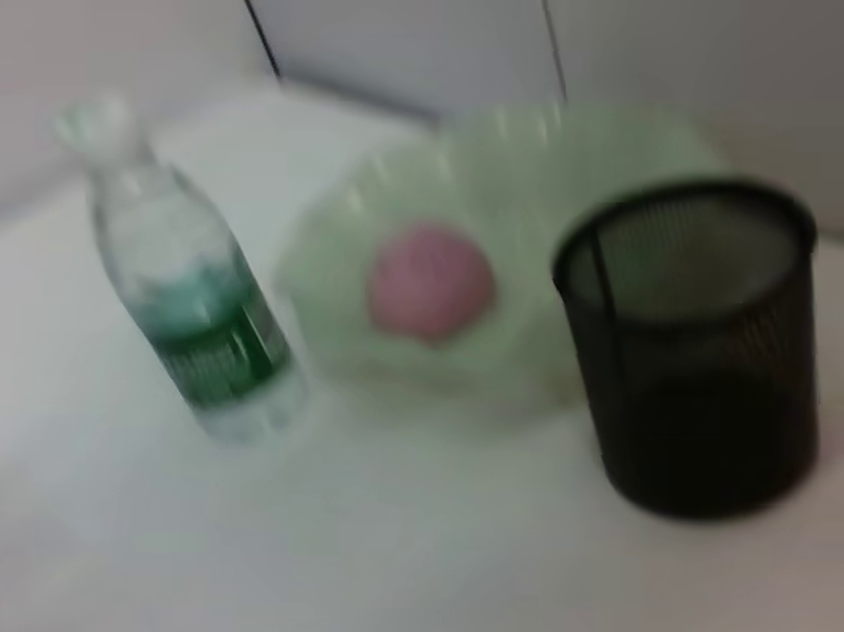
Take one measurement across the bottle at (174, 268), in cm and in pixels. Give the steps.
True size ≈ 5.7 cm
Edges: (121, 298), (232, 236)
Size in pixels = √((232 - 121)² + (298 - 236)²) = 127 px
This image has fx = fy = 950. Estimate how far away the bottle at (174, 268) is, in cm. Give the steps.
Depth = focal length · true size / size in pixels = 950 · 5.7 / 127 = 42.6 cm
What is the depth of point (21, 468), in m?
0.53
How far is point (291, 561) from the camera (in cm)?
41.1
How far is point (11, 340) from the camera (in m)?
0.65
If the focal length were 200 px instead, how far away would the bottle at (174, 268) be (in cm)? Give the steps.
Depth = focal length · true size / size in pixels = 200 · 5.7 / 127 = 9.0 cm
